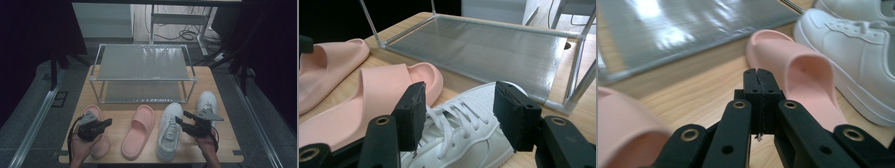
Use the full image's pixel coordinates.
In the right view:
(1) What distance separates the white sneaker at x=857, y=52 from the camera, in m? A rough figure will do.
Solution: The white sneaker at x=857, y=52 has a depth from the camera of 0.24 m.
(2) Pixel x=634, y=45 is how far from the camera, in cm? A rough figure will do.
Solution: The z-distance from the camera to pixel x=634, y=45 is 26 cm.
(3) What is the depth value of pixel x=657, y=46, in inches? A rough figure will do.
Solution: Relative to the camera, pixel x=657, y=46 sits at a depth of 10 in.
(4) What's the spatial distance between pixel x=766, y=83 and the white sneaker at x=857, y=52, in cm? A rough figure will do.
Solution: The estimated distance from the white sneaker at x=857, y=52 to pixel x=766, y=83 is 22 cm.
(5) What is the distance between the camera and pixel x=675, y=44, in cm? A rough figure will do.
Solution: The distance between the lens and pixel x=675, y=44 is 27 cm.
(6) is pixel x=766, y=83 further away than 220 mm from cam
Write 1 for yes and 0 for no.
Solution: 0
